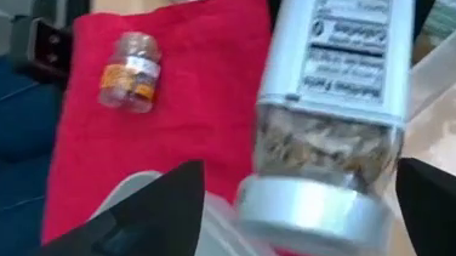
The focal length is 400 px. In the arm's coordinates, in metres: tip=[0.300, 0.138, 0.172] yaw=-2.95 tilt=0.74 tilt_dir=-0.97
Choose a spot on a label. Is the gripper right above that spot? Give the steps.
Label: pixel (345, 61)
Where the gripper would land: (303, 173)
Offset right in the picture ≈ 0.013 m
Offset up in the picture ≈ 0.031 m
Picture right, in the arm's axes = (cos(yaw), sin(yaw)) = (cos(-2.95), sin(-2.95)) = (-0.982, -0.190)
Picture up, in the arm's axes = (-sin(yaw), cos(yaw)) = (0.190, -0.982)
Move = offset right × picture right + offset up × picture up = 0.013 × (-0.982, -0.190) + 0.031 × (0.190, -0.982) = (-0.007, -0.033) m
New position = tip + move = (0.300, 0.138) + (-0.007, -0.033) = (0.293, 0.105) m
Distance to move = √((-0.007)² + (-0.033)²) = 0.034 m
Lined up (within 0.02 m)? 0.034 ≥ 0.02, so no
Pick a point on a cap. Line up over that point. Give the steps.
Cap: pixel (312, 217)
Where the gripper would land: (303, 173)
Offset right in the picture ≈ 0.005 m
Offset up in the picture ≈ -0.012 m
Picture right, in the arm's axes = (cos(yaw), sin(yaw)) = (cos(-2.95), sin(-2.95)) = (-0.982, -0.190)
Picture up, in the arm's axes = (-sin(yaw), cos(yaw)) = (0.190, -0.982)
Move = offset right × picture right + offset up × picture up = 0.005 × (-0.982, -0.190) + (-0.012) × (0.190, -0.982) = (-0.007, 0.011) m
New position = tip + move = (0.300, 0.138) + (-0.007, 0.011) = (0.293, 0.149) m
Distance to move = √((-0.007)² + 0.011²) = 0.013 m
Lined up to begin with (within 0.02 m)? 0.013 < 0.02, so yes
